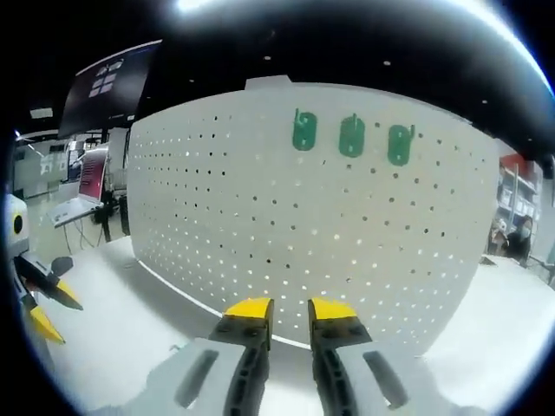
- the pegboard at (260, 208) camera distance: 8.6 inches
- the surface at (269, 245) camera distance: 8.9 inches
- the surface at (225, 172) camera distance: 8.9 inches
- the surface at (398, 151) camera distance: 6.3 inches
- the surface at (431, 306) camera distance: 6.7 inches
